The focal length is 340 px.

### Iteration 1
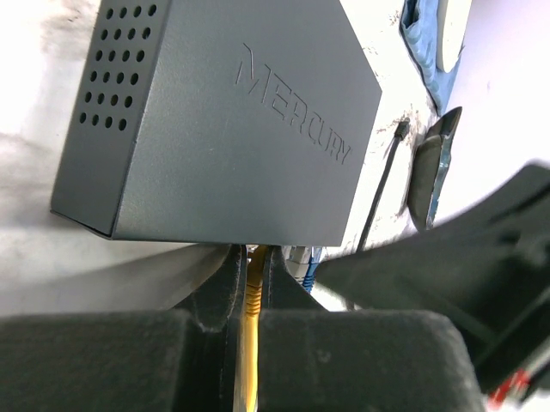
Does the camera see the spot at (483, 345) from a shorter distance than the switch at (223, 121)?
No.
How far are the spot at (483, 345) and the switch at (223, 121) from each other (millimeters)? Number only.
146
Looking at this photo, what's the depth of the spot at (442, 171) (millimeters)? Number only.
586

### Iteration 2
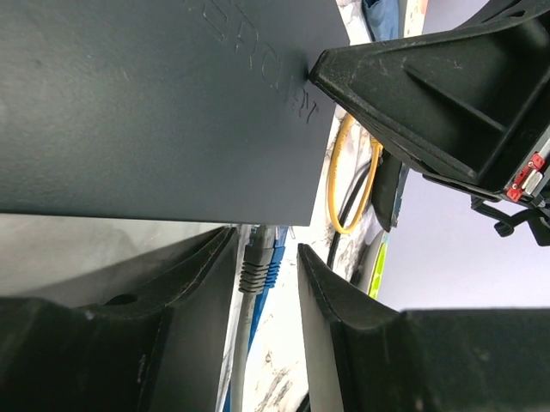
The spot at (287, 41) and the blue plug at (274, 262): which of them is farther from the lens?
blue plug at (274, 262)
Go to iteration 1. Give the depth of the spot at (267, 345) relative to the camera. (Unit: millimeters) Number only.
31

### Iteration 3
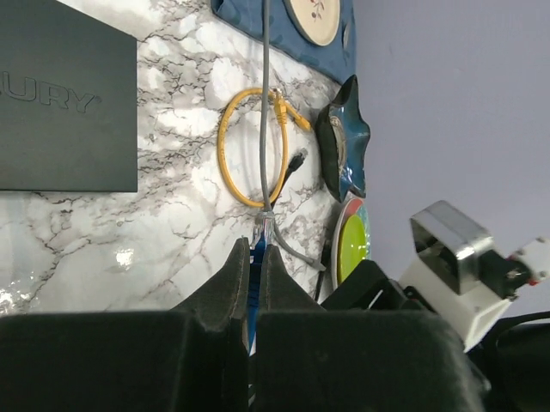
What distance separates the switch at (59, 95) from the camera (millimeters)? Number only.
174
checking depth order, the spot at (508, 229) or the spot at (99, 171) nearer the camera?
spot at (99, 171)
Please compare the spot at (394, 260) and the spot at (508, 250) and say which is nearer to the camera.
spot at (508, 250)

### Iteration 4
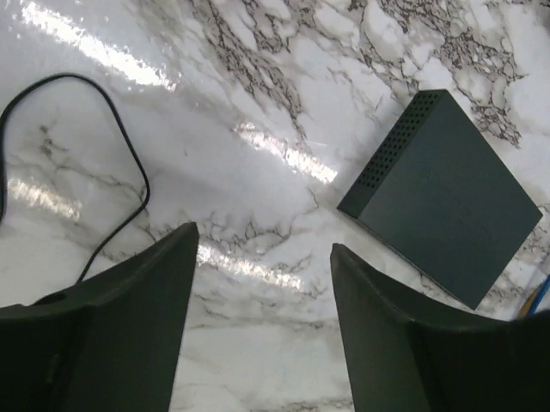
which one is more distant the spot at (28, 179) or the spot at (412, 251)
spot at (412, 251)
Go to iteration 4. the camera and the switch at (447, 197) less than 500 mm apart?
Yes.
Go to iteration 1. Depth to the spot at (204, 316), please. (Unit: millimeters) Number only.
74
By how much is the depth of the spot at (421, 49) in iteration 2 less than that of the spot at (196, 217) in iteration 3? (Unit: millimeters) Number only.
169
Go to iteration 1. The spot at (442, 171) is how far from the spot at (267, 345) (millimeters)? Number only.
631
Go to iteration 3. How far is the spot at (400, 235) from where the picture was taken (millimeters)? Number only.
693
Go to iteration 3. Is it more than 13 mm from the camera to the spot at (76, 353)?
Yes.
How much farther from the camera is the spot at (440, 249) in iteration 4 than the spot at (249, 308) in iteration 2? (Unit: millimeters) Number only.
81
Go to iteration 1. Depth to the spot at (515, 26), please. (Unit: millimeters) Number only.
598
